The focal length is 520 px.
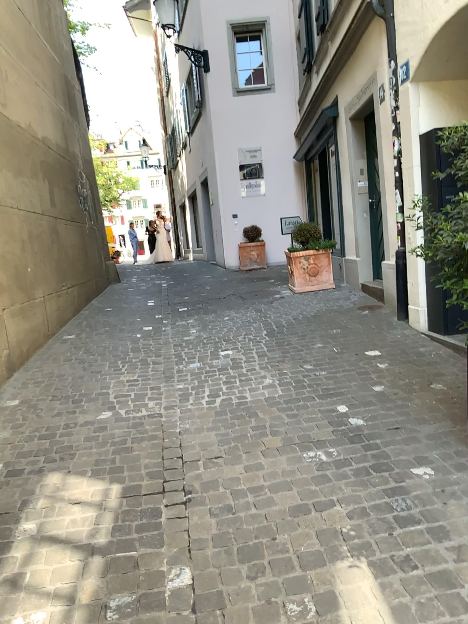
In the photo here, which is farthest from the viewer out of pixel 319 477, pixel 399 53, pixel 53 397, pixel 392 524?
pixel 399 53

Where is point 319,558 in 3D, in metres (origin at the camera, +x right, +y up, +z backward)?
(0.32, -0.93, -1.95)

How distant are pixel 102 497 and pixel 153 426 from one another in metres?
0.79

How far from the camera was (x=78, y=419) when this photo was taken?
3412 mm

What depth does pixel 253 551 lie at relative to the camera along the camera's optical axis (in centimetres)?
204

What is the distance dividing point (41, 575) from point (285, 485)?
1098 millimetres

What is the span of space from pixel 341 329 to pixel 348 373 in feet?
4.03

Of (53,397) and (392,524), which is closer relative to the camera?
(392,524)

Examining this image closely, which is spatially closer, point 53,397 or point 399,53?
point 53,397

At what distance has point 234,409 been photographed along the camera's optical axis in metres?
3.38

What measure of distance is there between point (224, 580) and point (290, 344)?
2909mm

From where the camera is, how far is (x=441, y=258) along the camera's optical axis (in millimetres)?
2389

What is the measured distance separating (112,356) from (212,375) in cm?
123

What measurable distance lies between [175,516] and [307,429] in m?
0.99

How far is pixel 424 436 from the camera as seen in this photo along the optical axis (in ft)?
9.00

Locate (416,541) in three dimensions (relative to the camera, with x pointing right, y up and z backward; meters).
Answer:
(0.69, -0.88, -1.97)

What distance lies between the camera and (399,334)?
15.1 ft

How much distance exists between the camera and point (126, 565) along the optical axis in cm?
202

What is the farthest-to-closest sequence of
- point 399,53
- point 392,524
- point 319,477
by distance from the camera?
point 399,53 → point 319,477 → point 392,524

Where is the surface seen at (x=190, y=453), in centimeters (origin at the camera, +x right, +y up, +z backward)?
(-25, -79, -286)

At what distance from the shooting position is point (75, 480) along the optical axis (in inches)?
104

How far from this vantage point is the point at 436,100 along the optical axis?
14.4 feet
